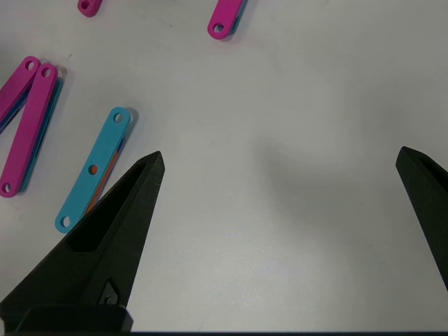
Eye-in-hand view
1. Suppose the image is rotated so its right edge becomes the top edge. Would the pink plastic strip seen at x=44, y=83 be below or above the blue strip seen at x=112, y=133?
below
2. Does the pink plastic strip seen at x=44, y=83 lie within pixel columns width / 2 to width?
no
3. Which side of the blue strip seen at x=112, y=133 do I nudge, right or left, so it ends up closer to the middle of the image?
left
